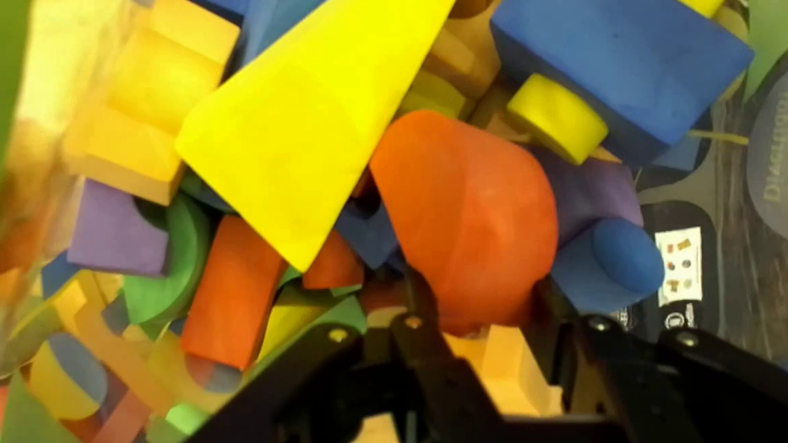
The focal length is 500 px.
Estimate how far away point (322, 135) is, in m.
0.177
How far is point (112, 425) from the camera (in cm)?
21.1
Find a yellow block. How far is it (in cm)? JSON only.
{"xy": [562, 121], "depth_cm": 17.4}
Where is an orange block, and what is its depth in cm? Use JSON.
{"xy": [229, 312], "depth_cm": 25.4}
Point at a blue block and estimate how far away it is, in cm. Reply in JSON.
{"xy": [643, 56], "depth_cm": 16.4}
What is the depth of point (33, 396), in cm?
20.7
